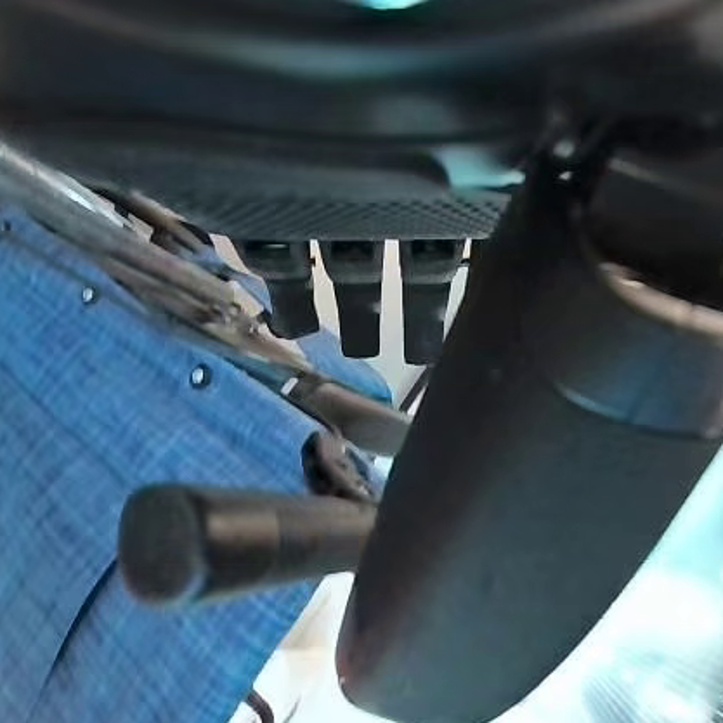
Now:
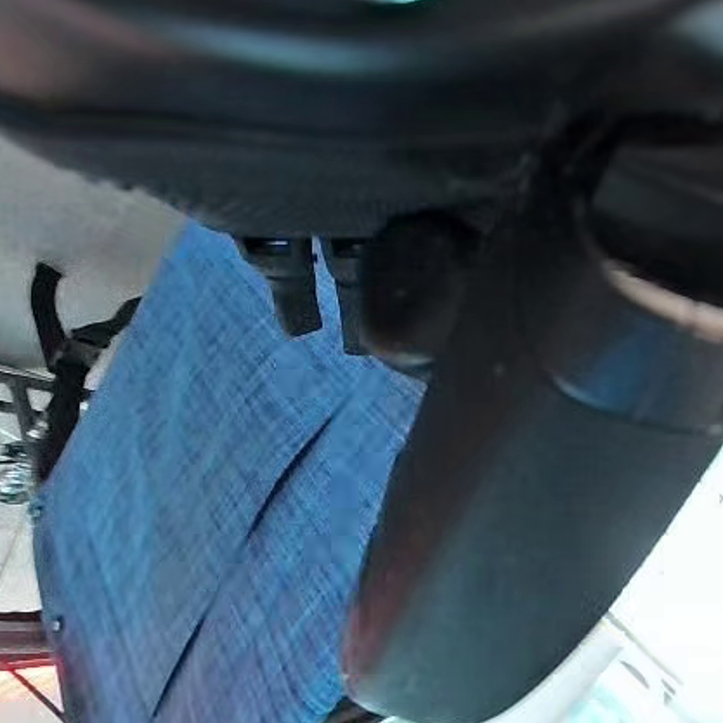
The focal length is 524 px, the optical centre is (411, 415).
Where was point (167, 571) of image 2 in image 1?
out of view
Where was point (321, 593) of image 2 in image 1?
[139, 718]
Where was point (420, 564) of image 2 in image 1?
on the gripper
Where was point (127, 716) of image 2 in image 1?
out of view
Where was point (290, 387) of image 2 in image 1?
[87, 506]
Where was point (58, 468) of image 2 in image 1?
out of view
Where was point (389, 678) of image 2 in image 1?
on the gripper
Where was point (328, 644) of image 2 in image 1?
out of view
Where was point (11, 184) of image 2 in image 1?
out of view
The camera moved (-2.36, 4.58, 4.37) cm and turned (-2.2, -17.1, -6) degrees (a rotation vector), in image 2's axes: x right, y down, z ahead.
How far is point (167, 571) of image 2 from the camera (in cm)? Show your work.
In image 1: out of view, so can't triangulate
Depth ≈ 38.0 cm
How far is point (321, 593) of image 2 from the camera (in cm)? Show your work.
In image 1: (139, 718)
Lens distortion: small
Without the rotation = (139, 718) rotated by (2.2, 17.1, 6) degrees = (294, 644)
Disparity in y = 644 - 593 = 51 px
Pixels from centre = 644 - 415 = 229 px
Depth = (focal length * move down - pixels from centre * move ahead) / disparity = (524 * 4.58 - 229 * 4.37) / 51 = (2399.92 - 1000.73) / 51 = 1399.19 / 51 = 27.4 cm
